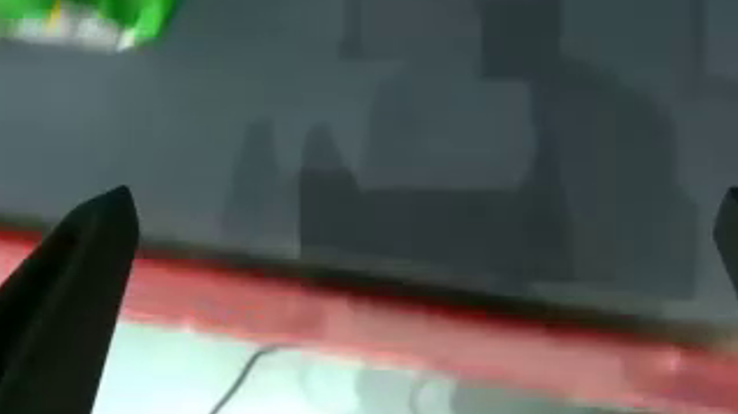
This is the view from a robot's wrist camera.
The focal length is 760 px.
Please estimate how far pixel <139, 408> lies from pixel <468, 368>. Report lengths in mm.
932 mm
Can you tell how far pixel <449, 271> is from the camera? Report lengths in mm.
214 mm
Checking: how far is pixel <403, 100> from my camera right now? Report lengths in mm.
223 mm
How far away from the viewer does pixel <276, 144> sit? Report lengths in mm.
225 mm
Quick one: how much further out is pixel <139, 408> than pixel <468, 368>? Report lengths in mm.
832 mm
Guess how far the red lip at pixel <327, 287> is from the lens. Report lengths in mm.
217 mm
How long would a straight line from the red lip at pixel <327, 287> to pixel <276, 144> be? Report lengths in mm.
45 mm
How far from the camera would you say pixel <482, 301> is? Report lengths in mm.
212 mm
